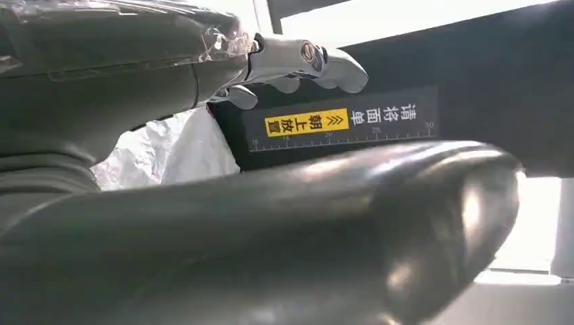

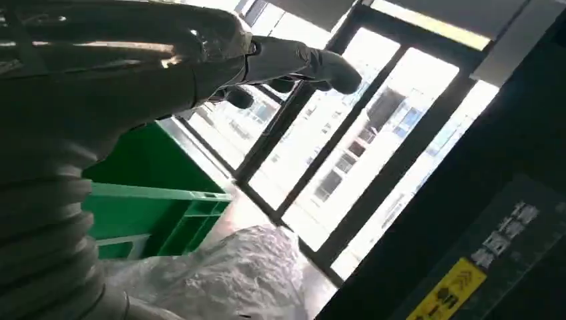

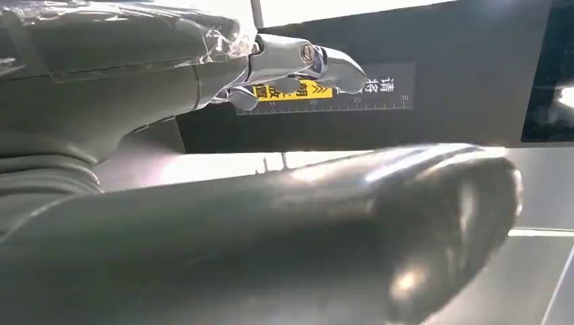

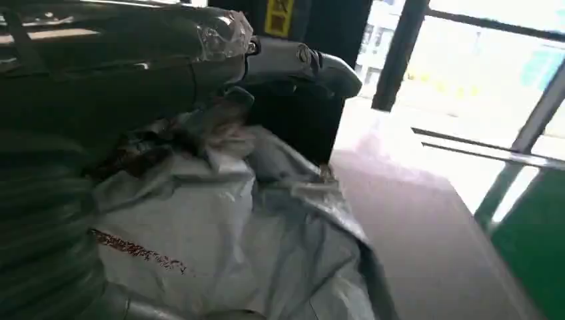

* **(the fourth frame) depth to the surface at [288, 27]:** 19 centimeters
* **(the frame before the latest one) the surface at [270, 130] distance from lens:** 32 centimeters
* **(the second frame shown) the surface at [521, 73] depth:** 22 centimeters
